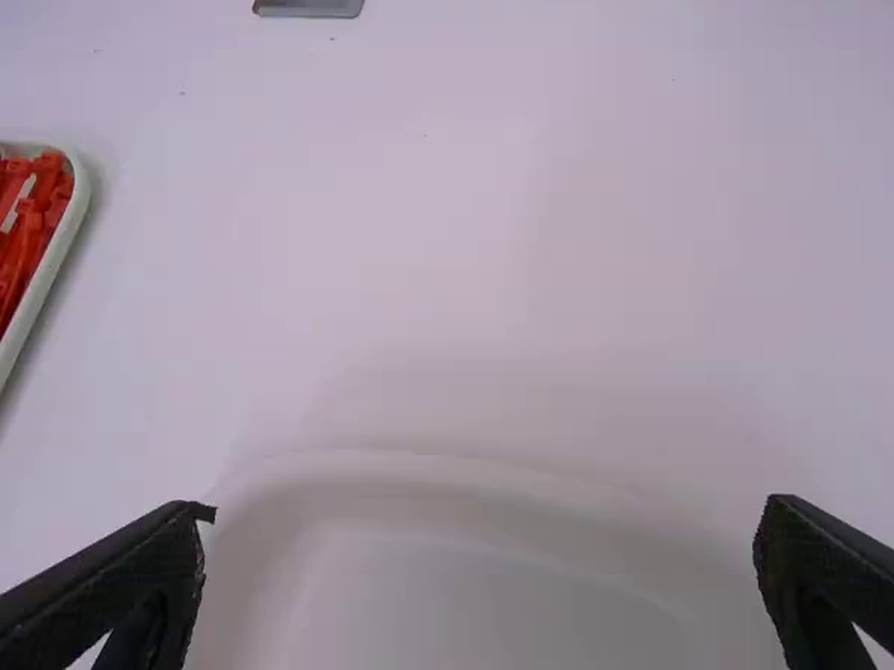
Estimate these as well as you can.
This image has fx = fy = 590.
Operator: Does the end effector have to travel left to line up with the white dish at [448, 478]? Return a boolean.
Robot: true
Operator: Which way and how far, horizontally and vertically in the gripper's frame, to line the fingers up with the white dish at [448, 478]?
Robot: 1.0 cm left, 4.8 cm down
